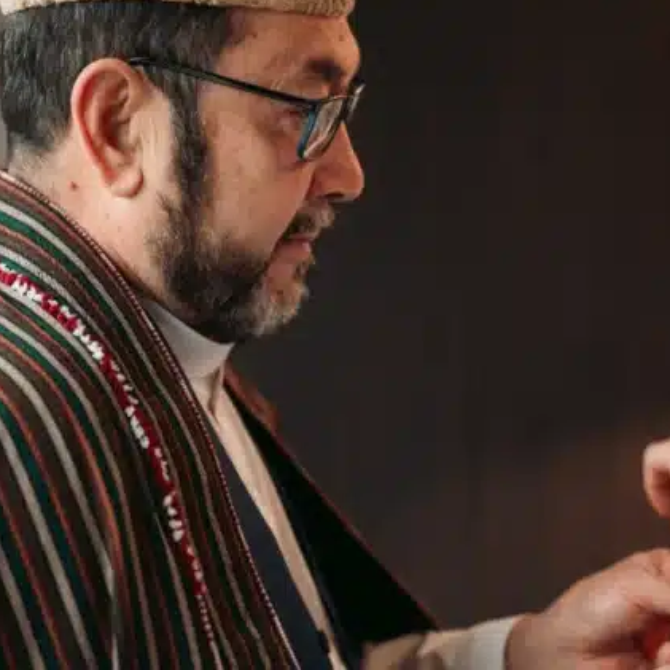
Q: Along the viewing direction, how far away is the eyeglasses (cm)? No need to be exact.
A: 107 cm
